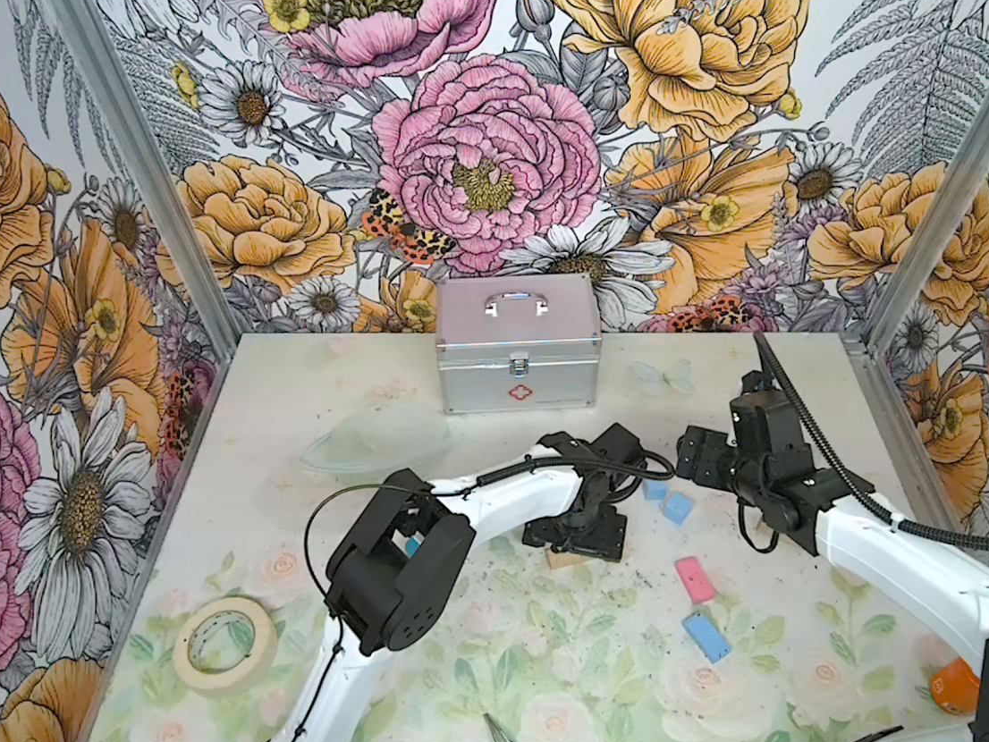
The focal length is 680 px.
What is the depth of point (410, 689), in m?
0.846
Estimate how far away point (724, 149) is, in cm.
100.1
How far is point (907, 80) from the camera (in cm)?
92.3
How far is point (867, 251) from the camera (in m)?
1.149
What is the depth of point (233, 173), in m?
1.010
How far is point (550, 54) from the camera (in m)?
0.891
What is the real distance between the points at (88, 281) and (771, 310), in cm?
107.9
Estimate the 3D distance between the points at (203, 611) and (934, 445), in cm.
113.7
